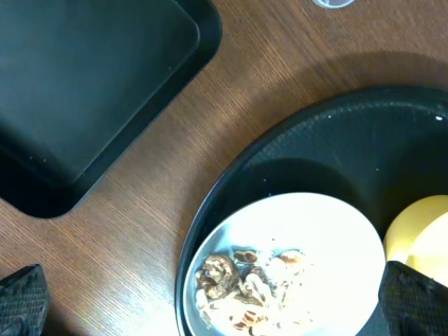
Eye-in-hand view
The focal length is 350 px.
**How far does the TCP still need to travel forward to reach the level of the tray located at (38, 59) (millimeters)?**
approx. 178 mm

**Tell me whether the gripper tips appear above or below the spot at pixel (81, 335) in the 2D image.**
above

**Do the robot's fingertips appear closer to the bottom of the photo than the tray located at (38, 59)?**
yes

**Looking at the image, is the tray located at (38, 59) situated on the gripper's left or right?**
left

